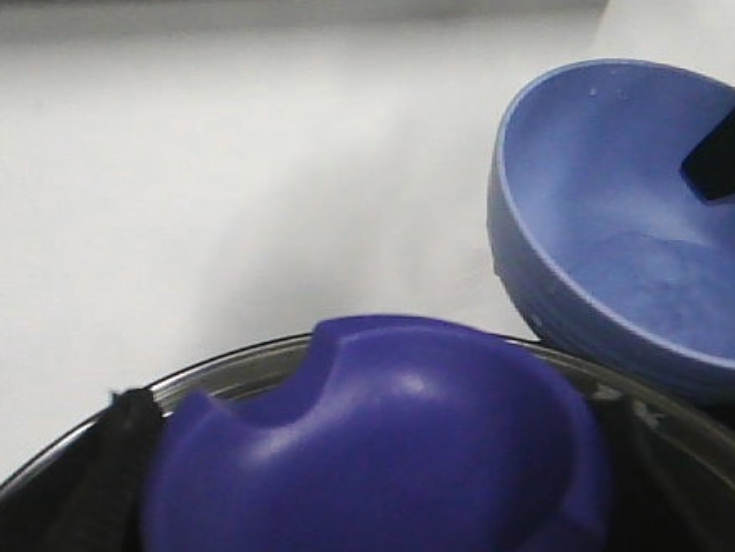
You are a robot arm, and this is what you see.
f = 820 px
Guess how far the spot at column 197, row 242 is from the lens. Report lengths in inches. I'd say 18.6 inches.
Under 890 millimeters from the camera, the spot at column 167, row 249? Yep
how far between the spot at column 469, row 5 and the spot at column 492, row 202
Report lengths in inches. About 9.5 inches, straight-line.
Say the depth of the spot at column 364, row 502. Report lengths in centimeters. The depth is 10.2 centimeters.
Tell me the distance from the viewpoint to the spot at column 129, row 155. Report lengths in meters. 0.437 meters.
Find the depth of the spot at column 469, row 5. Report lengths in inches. It's about 19.2 inches away.
